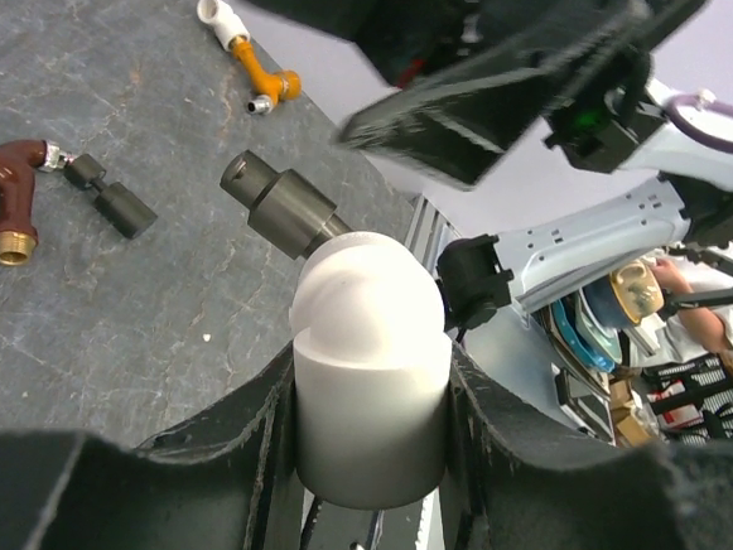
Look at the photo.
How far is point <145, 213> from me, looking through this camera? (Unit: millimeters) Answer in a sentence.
The distance between the lens and point <145, 213> is 404 mm.
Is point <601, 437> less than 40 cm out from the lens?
no
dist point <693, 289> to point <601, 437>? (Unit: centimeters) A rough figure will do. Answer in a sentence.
Taking depth into account, point <693, 289> and point <601, 437> are 50 cm apart.
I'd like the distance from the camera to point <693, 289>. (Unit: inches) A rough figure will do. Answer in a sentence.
From where the picture was taken, point <693, 289> is about 44 in away.
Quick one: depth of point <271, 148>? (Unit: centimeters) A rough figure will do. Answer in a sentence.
Relative to the camera, point <271, 148> sits at a depth of 62 cm.
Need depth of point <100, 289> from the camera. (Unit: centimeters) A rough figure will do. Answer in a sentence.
The depth of point <100, 289> is 37 cm.
